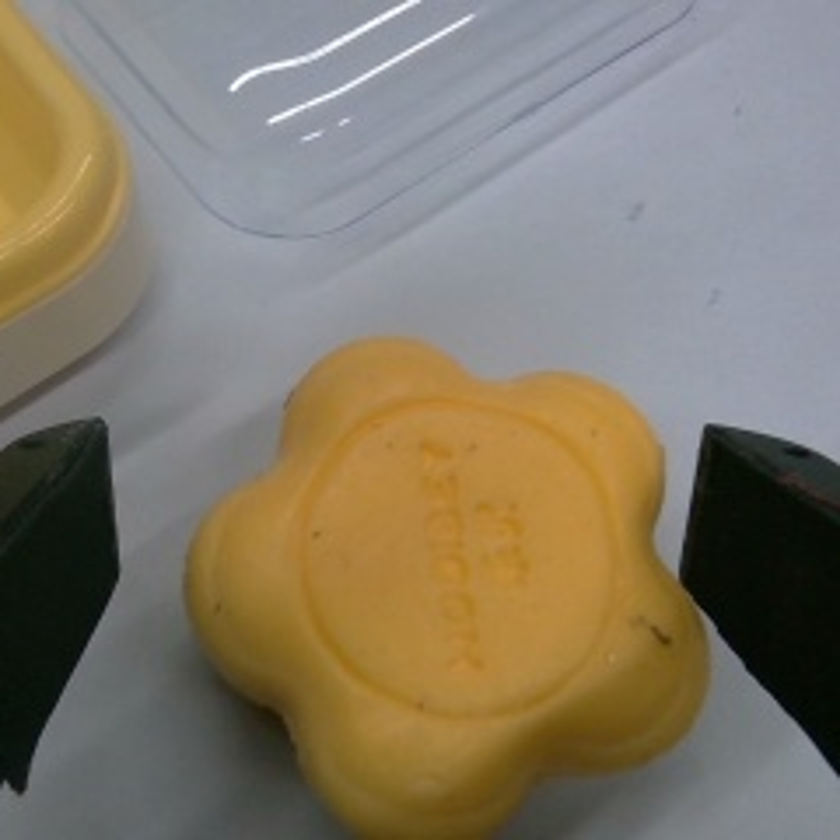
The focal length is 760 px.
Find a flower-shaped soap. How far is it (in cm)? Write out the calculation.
Pixel: (442, 603)
Edges: (227, 678), (658, 477)
Apparent size = √((658 - 227)² + (678 - 477)²) = 476 px
True size ≈ 5.8 cm
Distance from the camera = focal length × true size / apparent size = 760 × 5.8 / 476 = 9.3 cm
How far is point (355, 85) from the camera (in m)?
0.159
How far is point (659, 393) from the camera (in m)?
0.134
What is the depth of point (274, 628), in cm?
8.6
